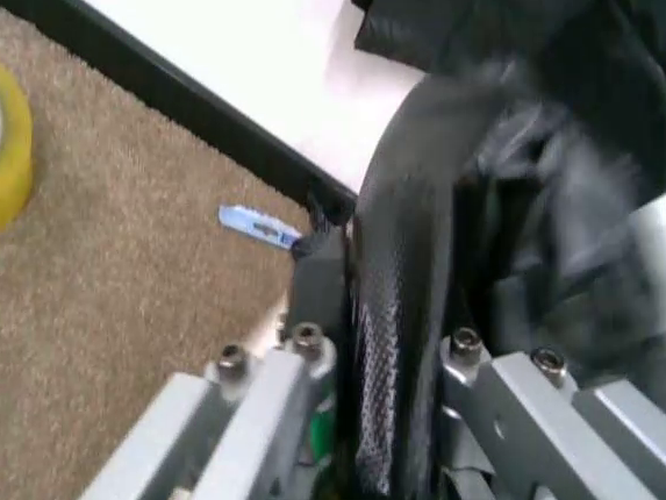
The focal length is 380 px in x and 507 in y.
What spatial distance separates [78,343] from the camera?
0.30m

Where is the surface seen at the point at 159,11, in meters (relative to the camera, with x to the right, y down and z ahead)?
(-0.157, -0.162, 0.342)

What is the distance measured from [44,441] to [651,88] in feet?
1.64

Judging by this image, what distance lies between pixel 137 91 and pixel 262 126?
12.8cm

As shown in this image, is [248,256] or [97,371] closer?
[97,371]

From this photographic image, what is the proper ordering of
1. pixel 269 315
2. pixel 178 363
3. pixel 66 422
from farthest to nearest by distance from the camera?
pixel 269 315, pixel 178 363, pixel 66 422

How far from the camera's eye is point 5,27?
0.34 m

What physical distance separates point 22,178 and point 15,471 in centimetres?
16.0

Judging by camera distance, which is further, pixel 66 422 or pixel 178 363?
pixel 178 363

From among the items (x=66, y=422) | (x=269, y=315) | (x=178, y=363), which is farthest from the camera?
(x=269, y=315)

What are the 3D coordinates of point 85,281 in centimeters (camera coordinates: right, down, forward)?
(-20.7, 2.0, 31.5)

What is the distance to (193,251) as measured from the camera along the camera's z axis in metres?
0.38

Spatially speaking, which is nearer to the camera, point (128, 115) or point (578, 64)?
point (578, 64)

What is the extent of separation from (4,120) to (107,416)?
18.6 centimetres

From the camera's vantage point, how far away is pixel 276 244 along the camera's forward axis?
1.423ft

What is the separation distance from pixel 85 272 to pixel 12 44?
0.18 m

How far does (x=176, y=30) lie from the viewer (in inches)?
13.89

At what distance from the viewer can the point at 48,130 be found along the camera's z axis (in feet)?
1.11

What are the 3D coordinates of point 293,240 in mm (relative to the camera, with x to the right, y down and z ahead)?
(-46, -9, 450)

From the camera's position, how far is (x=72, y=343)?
296mm

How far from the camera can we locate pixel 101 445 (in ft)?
0.93

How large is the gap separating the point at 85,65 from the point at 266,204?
20.6cm

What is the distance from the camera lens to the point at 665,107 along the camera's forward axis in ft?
0.96
